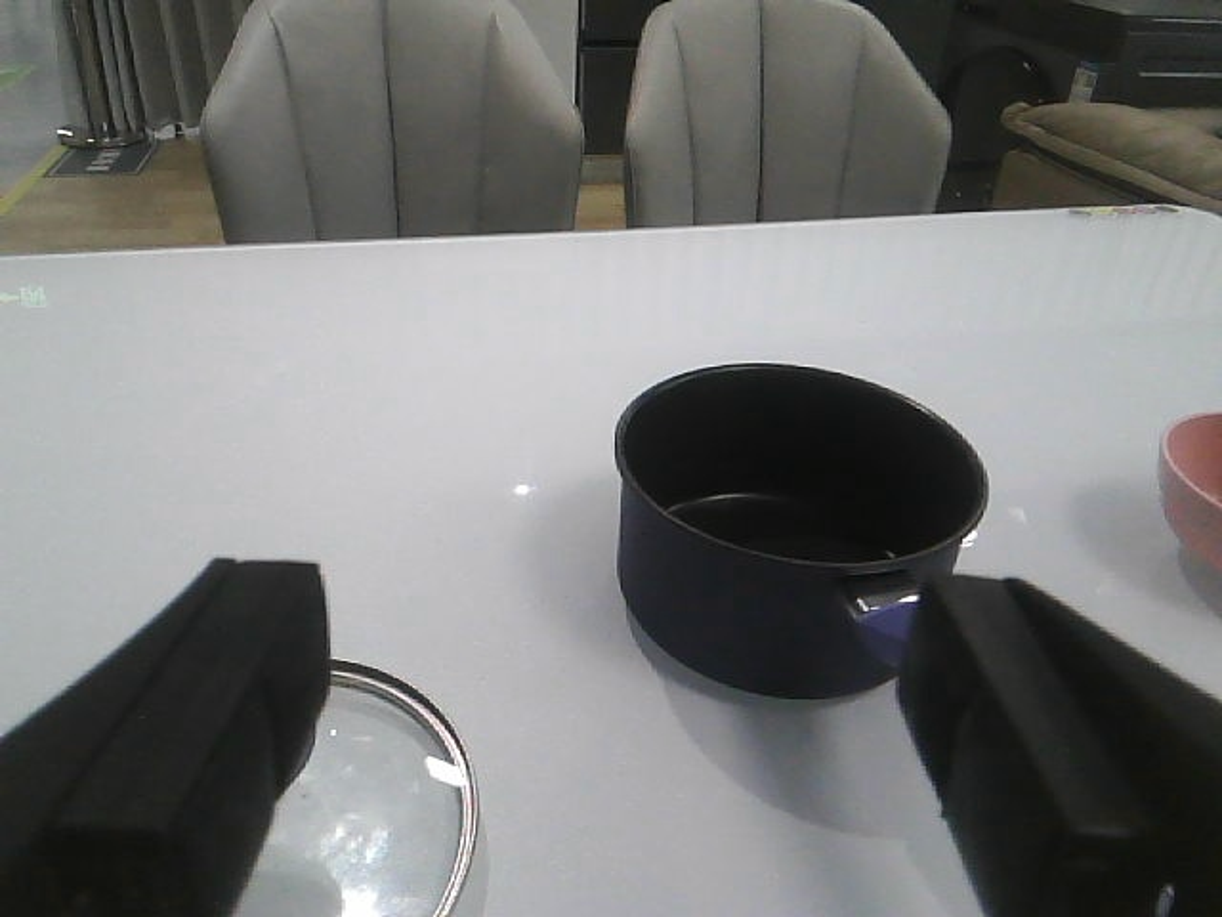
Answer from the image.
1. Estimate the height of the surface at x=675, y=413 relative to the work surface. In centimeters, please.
6.9 centimetres
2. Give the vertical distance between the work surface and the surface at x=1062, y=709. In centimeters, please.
26.1 centimetres
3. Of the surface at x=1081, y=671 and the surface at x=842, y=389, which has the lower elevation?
The surface at x=842, y=389
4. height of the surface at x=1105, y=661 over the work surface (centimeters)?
26.4 centimetres
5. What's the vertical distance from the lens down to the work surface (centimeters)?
32.2 centimetres
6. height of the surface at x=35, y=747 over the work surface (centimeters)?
26.2 centimetres
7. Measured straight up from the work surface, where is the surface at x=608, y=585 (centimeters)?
0.0 centimetres
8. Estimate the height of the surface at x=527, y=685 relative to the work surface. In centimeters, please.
0.0 centimetres
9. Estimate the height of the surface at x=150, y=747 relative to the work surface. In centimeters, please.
26.1 centimetres
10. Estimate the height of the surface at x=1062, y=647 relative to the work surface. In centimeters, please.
26.1 centimetres
